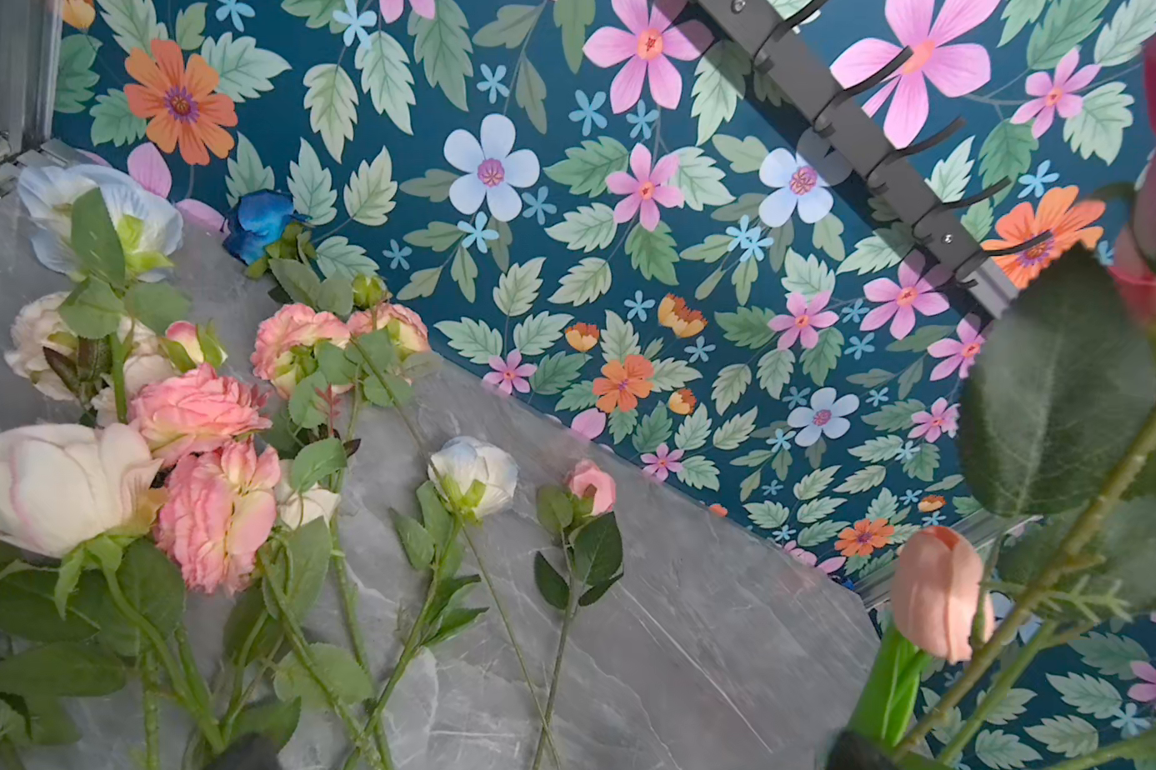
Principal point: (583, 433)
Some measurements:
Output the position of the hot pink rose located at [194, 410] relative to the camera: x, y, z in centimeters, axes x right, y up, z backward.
(-19.4, 1.7, -29.6)
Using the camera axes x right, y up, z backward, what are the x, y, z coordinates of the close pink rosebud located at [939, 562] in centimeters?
(13.6, -4.0, -20.0)
